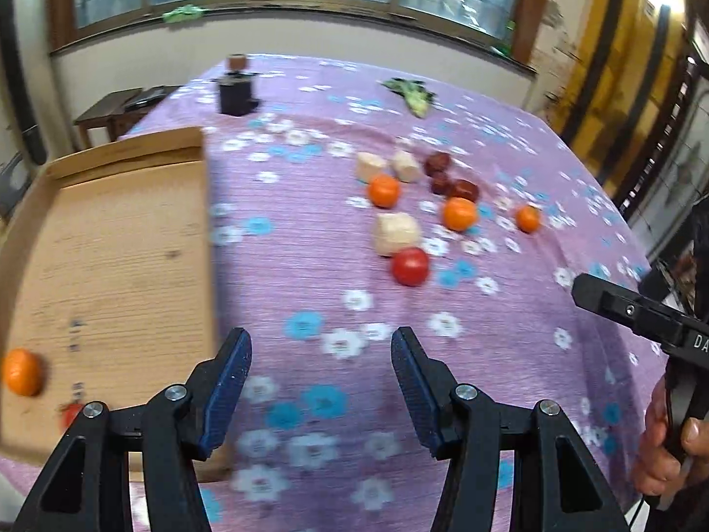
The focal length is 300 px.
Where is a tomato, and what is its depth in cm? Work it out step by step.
Pixel: (409, 264)
Edges: (410, 247), (410, 286)
Size in the image = 286 - 247 = 39 px
Real size ~ 2.9 cm
Depth = focal length * real size / size in the image = 300 * 2.9 / 39 = 22.3 cm
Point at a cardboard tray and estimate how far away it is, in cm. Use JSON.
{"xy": [100, 282], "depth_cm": 18.7}
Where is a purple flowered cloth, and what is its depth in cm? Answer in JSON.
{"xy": [334, 482], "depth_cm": 13.1}
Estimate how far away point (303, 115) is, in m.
0.413
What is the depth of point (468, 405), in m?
0.068
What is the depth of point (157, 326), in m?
0.175
